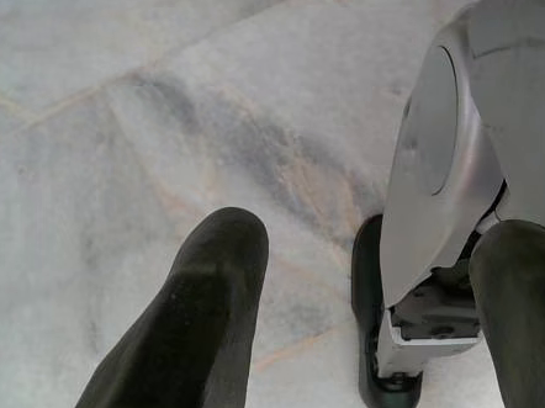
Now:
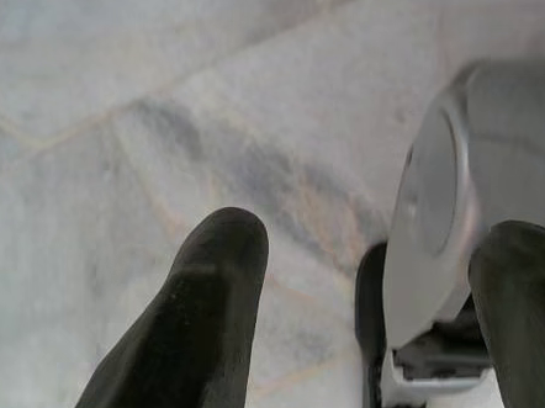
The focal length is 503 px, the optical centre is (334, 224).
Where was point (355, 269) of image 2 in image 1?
[351, 241]
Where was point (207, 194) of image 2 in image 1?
[202, 166]
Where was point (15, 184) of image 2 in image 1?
[8, 157]
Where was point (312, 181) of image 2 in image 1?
[308, 154]
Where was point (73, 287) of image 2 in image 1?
[68, 261]
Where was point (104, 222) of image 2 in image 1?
[98, 195]
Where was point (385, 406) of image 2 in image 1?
[381, 375]
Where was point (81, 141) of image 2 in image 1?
[76, 113]
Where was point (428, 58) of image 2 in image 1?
[424, 30]
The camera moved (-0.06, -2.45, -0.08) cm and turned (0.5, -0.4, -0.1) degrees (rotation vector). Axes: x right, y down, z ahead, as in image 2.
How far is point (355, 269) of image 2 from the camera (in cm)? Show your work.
Match in image 1: (351, 241)
Lens distortion: small
With the camera's turn undone = (351, 241) rotated by (-0.5, 0.4, 0.1) degrees = (354, 245)
Parallax in y = 245 − 269 = -24 px
Pixels from centre = 245 − 224 = 21 px
Depth = (focal length × move down − pixels from centre × move ahead) / parallax = (503 × (-2.45) − 21 × (-0.08)) / (-24) = (-1232.35 − (-1.68)) / (-24) = -1230.67 / (-24) = 51.3 cm
